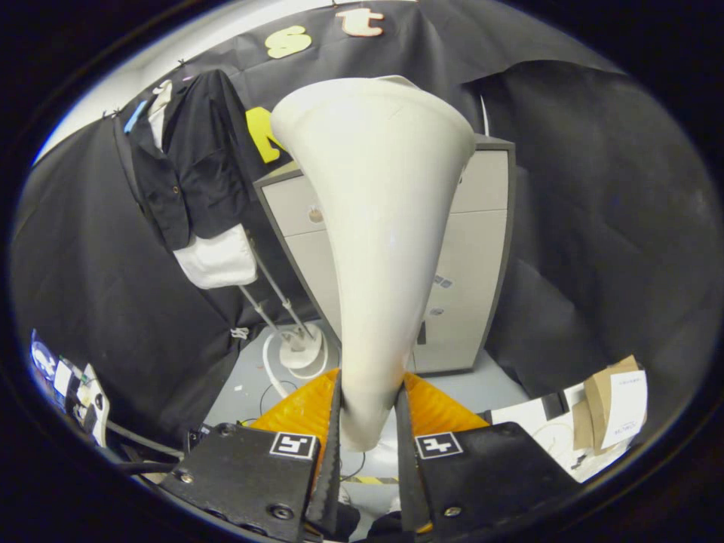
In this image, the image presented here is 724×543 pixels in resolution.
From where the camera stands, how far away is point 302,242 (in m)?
0.539

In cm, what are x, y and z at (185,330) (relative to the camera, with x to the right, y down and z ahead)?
(-111.3, 41.6, 117.3)

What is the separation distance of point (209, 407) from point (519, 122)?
217.2 centimetres

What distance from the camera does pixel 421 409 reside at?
0.090m

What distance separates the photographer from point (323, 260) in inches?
22.43

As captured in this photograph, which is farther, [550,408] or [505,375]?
[505,375]

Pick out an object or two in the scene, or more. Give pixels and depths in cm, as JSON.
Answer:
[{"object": "grey cabinet", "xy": [479, 256], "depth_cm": 50.0}, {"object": "clothes", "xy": [192, 166], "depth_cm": 45.2}]

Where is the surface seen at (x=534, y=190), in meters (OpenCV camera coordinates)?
(0.513, -0.284, 0.553)

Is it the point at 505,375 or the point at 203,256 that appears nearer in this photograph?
the point at 203,256

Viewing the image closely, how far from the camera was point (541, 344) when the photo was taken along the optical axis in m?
0.672

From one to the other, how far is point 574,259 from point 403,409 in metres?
0.680

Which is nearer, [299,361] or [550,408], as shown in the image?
[550,408]

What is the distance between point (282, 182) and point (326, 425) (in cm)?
47.3

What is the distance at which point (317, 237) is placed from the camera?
524mm

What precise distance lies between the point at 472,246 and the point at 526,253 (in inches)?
15.14

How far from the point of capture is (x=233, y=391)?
3.872 feet

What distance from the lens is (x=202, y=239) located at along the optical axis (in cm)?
56.8

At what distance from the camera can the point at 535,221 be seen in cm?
60.3
